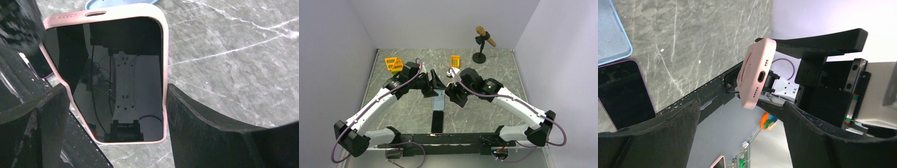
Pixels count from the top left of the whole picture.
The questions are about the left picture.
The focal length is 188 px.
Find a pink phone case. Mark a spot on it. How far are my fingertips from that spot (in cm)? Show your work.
Where the fingertips would meet: pixel (117, 87), depth ≈ 14.9 cm
Pink phone case: pixel (159, 68), depth ≈ 11.4 cm
Forward = object depth - fingertip depth = 11.4 - 14.9 = -3.5 cm
Right of the fingertips ≈ 2.6 cm
Down from the fingertips ≈ -1.6 cm
Straight-line distance = √(forward² + right² + down²) = √((-3.5)² + 2.6² + (-1.6)²) = 4.6 cm
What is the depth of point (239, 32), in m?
0.35
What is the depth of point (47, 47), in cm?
10.6
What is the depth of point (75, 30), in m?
0.10
